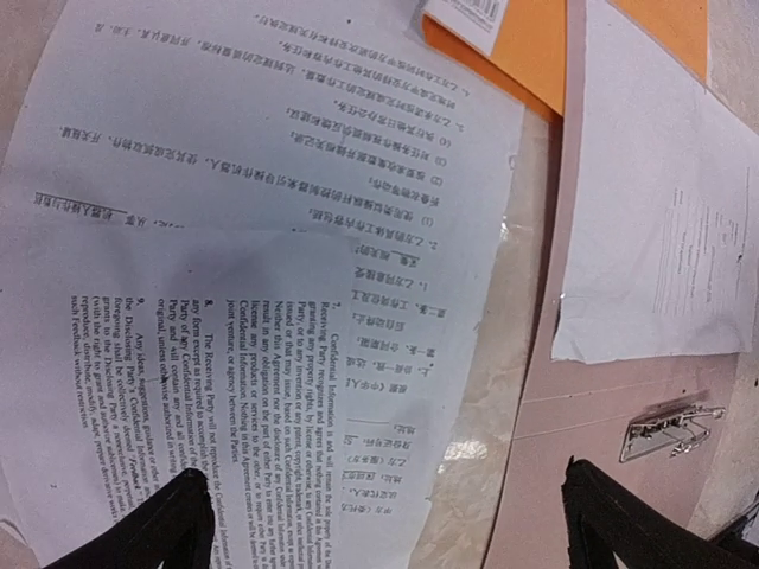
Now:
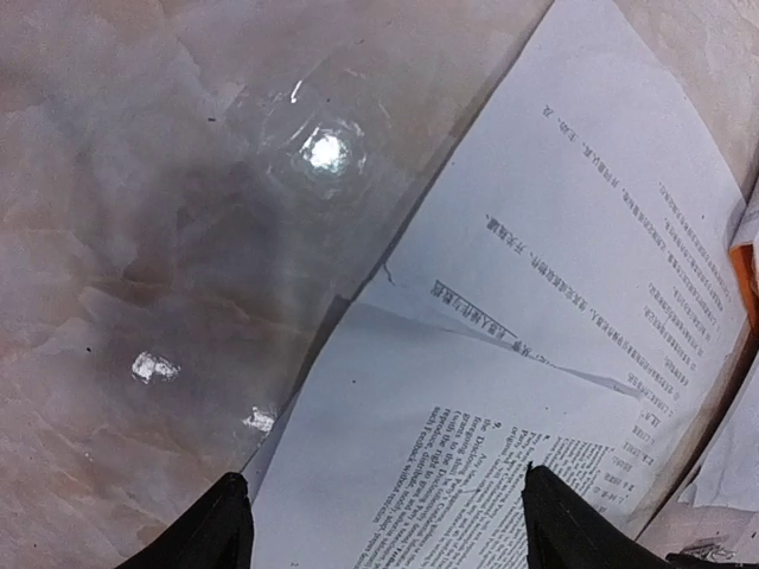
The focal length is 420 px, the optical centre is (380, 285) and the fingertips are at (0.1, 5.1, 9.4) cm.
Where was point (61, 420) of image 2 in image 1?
out of view
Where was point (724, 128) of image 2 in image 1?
out of view
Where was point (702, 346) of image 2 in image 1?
[440, 154]
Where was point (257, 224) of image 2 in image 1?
out of view
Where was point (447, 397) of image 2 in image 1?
[78, 285]
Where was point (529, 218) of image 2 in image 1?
[100, 111]
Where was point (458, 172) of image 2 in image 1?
[30, 110]
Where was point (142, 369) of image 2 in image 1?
out of view
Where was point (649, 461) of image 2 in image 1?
[437, 313]
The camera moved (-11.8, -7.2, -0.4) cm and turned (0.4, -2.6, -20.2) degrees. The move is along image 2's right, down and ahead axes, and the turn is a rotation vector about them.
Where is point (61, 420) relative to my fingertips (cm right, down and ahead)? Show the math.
Match in image 1: out of view, so can't triangulate
Depth by eye ≈ 10.3 cm
Right of the camera ≈ -10.3 cm
Down from the camera ≈ 4.4 cm
Offset = (right, down, depth) - fingertips = (-10.3, 4.4, 10.3) - (0.1, 5.1, 9.4) = (-10.4, -0.7, 0.9) cm
Between the fingers? no
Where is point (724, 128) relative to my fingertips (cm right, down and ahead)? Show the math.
Match in image 1: out of view, so can't triangulate
Depth by eye ≈ 15.0 cm
Right of the camera ≈ 17.2 cm
Down from the camera ≈ -7.9 cm
Offset = (right, down, depth) - fingertips = (17.2, -7.9, 15.0) - (0.1, 5.1, 9.4) = (17.1, -13.0, 5.6) cm
Between the fingers? no
